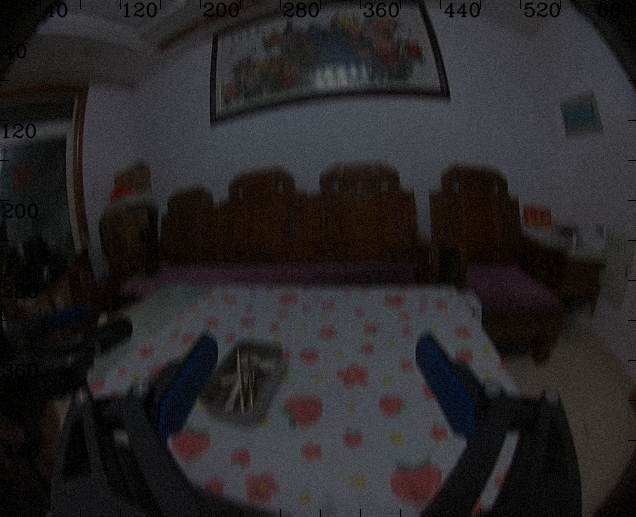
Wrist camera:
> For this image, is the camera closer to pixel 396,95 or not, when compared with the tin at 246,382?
No
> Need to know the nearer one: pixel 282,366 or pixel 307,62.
Pixel 282,366
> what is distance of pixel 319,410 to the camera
About 0.41 meters
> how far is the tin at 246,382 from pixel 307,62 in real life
About 1.92 meters
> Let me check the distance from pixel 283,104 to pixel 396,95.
About 0.80 meters
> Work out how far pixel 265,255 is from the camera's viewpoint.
About 1.69 meters
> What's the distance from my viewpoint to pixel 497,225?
About 1.29 meters
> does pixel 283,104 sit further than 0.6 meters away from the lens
Yes
